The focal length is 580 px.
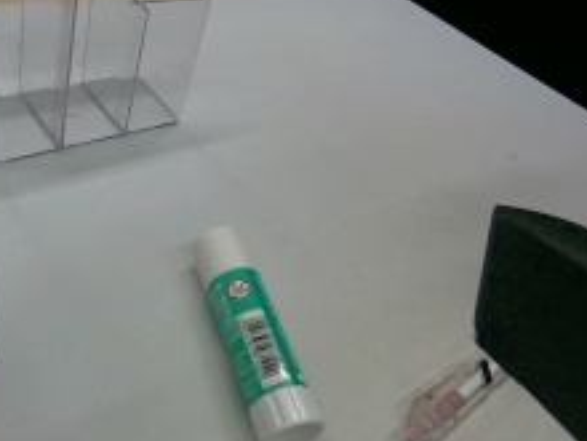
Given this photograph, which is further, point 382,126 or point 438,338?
point 382,126

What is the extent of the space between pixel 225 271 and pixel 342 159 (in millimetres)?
163

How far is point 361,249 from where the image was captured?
328 millimetres

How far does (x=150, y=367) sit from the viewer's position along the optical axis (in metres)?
0.23

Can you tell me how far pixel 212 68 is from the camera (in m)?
0.42

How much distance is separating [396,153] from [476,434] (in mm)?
202

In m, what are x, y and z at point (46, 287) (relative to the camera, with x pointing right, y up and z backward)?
(-0.106, -0.029, -0.237)

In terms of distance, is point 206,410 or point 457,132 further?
point 457,132

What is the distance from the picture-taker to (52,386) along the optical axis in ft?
0.68

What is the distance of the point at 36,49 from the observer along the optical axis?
249 mm

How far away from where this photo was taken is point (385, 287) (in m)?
0.31

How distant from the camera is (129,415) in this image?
212mm

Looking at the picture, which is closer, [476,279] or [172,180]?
[172,180]

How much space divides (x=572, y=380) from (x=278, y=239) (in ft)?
0.76

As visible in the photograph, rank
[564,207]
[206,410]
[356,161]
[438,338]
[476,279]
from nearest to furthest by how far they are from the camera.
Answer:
[206,410]
[438,338]
[476,279]
[356,161]
[564,207]

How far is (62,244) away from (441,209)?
0.773ft

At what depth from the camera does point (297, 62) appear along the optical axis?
1.550 feet

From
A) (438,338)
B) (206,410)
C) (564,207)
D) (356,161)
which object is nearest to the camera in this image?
(206,410)

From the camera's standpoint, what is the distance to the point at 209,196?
31.6cm

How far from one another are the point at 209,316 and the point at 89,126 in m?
0.13

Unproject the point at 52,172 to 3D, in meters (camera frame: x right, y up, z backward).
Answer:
(-0.127, 0.025, -0.287)

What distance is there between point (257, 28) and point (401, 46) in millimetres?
147

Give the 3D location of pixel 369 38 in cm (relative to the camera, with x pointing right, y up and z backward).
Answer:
(6.9, 17.1, -55.7)
